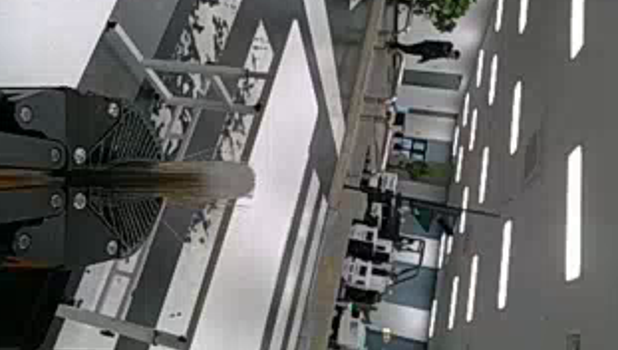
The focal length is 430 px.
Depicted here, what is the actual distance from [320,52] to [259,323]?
3.738 m

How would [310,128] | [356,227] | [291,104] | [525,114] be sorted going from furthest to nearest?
[356,227] > [525,114] > [310,128] > [291,104]

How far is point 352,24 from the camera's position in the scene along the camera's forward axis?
6277mm

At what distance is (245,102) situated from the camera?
3000mm

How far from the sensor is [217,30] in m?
2.436

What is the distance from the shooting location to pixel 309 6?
4.025 m

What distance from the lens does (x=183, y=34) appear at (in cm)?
212.1

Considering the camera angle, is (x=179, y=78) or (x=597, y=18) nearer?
(x=179, y=78)

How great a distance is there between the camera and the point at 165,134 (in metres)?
2.115

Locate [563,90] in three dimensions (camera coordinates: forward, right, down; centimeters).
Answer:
(500.9, 293.4, -97.6)

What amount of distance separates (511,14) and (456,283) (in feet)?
18.798

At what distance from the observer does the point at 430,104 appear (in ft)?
37.686

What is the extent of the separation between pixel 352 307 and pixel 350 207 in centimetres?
307.7

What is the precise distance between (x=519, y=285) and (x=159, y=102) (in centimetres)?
494.8

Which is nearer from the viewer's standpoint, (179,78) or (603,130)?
(179,78)

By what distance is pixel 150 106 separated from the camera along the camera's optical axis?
195.7 cm

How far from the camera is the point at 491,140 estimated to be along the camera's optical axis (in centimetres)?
875.2

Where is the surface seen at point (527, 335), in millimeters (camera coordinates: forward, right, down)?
(4733, 2386, 1752)

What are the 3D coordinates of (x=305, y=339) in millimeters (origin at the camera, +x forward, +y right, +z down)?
(6270, -62, 2388)

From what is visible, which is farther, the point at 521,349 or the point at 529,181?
the point at 529,181

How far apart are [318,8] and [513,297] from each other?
4213 millimetres

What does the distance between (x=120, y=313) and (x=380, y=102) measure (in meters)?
6.938

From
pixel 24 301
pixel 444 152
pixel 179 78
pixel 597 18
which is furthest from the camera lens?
pixel 444 152
